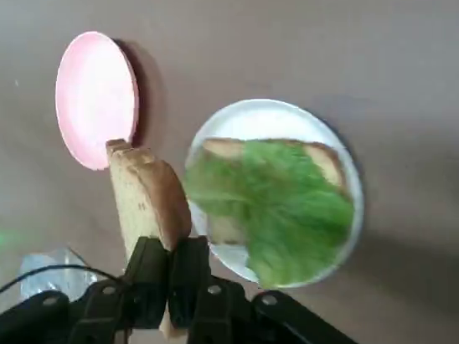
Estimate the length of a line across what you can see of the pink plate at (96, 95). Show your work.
Real span ≈ 19.6 cm
Opposite edges: (96, 32), (96, 169)
Span in the image = 169 - 32 = 137 px
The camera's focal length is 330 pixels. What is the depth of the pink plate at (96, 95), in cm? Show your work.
Depth = focal length · real span / span in the image = 330 · 19.6 / 137 = 47.2 cm
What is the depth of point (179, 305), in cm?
11.1
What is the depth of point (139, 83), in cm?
44.1
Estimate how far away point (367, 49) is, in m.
0.263
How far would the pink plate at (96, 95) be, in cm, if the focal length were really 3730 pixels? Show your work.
Depth = focal length · real span / span in the image = 3730 · 19.6 / 137 = 533.6 cm
